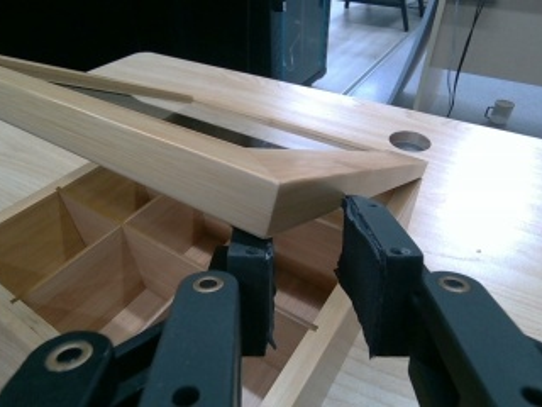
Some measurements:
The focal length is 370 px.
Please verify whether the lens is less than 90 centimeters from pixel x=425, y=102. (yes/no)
No
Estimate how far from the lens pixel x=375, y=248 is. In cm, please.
7.6 centimeters
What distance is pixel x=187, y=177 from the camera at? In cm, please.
9.2 centimeters
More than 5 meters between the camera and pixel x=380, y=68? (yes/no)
No
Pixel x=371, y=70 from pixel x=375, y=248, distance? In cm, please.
255.7 centimeters
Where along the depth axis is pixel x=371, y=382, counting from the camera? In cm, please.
22.9 centimeters
